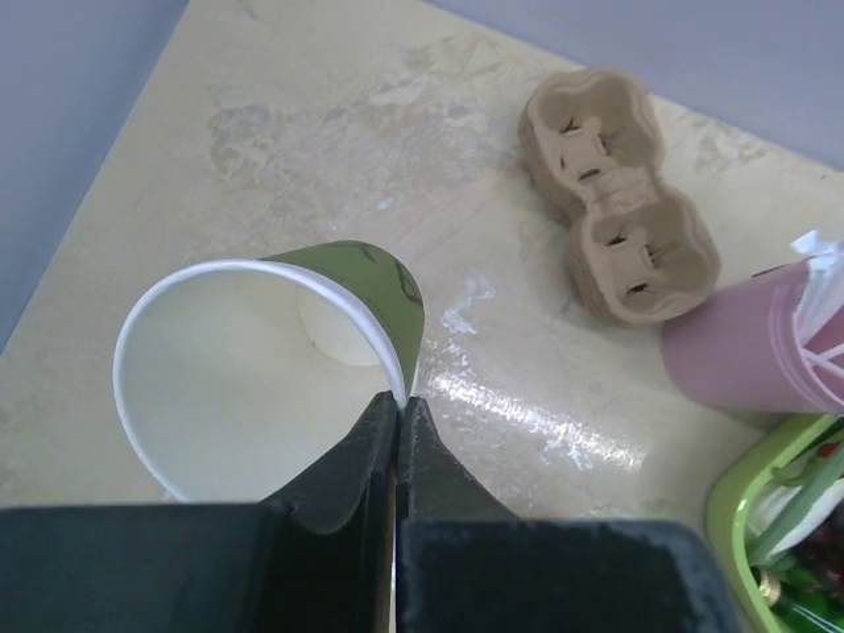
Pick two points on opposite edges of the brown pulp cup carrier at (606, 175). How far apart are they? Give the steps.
Real span ≈ 21.5 cm
Edge pixels: (562, 72), (668, 318)
Span in pixels = sqrt((668 - 562)^2 + (318 - 72)^2) = 268 px
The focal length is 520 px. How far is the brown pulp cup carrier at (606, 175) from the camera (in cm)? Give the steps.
Distance from the camera = focal length * real span / span in pixels = 520 * 21.5 / 268 = 41.7 cm
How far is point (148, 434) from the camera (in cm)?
15.5
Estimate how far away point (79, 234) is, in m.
0.444
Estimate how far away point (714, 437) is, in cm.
45.6
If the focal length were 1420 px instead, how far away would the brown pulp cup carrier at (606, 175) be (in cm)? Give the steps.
Distance from the camera = focal length * real span / span in pixels = 1420 * 21.5 / 268 = 113.9 cm
